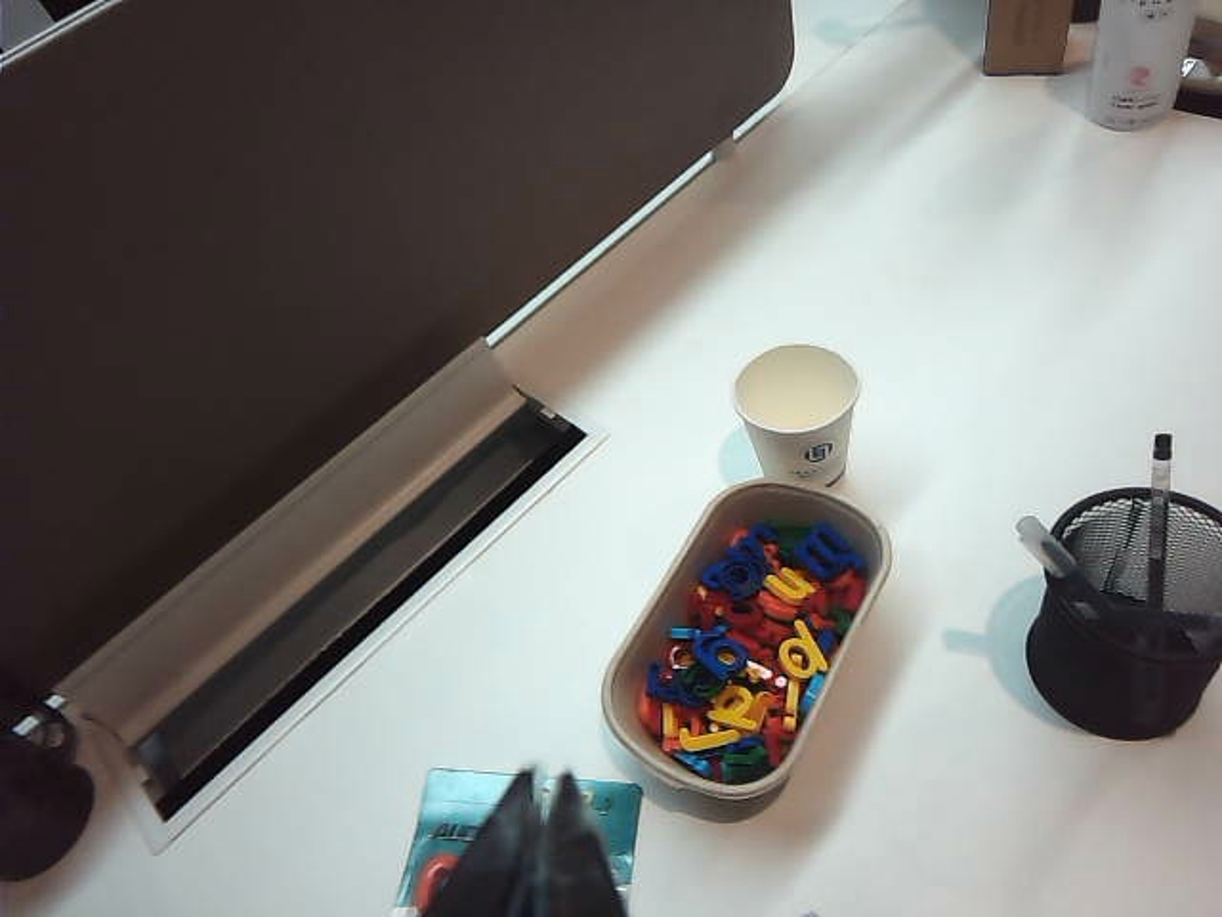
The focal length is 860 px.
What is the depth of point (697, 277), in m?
0.729
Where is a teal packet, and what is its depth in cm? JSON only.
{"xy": [447, 843], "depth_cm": 48.6}
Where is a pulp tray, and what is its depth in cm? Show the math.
Location: (640, 661)
Endpoints: (662, 796), (814, 489)
Size in the image = sqrt((814 - 662)^2 + (796 - 489)^2) = 343 px
Physical size ≈ 19.6 cm
Distance from the camera = focal length * physical size / size in the image = 860 * 19.6 / 343 = 49.1 cm
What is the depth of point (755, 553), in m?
0.518
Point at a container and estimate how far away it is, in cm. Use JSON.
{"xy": [1127, 621], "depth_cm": 39.4}
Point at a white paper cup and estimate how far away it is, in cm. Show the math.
Location: (797, 411)
Endpoints: (780, 478), (804, 344)
Size in the image = sqrt((804 - 780)^2 + (478 - 344)^2) = 136 px
Physical size ≈ 8.4 cm
Distance from the camera = focal length * physical size / size in the image = 860 * 8.4 / 136 = 53.1 cm
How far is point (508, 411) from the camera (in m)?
0.686
